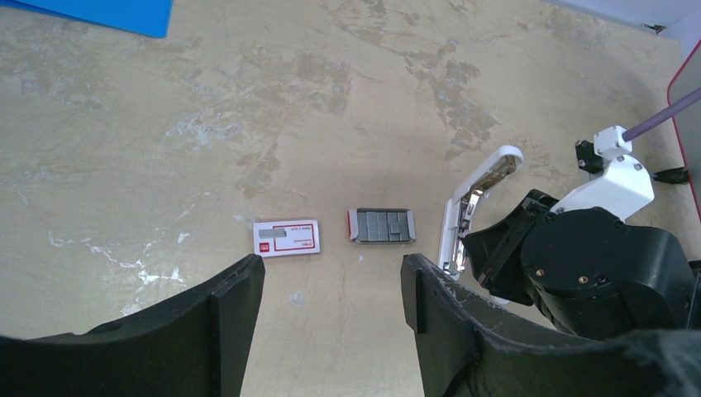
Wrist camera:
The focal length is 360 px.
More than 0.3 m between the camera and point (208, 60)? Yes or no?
Yes.
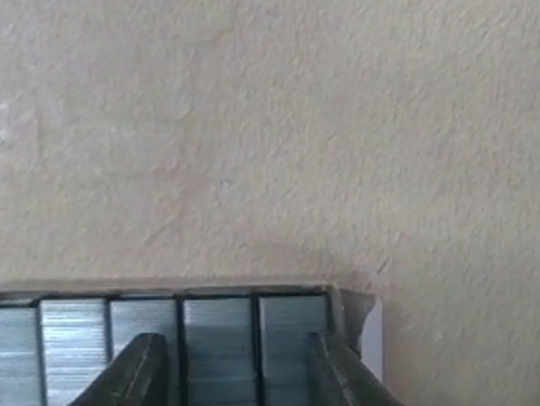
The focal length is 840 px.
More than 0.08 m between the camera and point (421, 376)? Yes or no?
Yes.
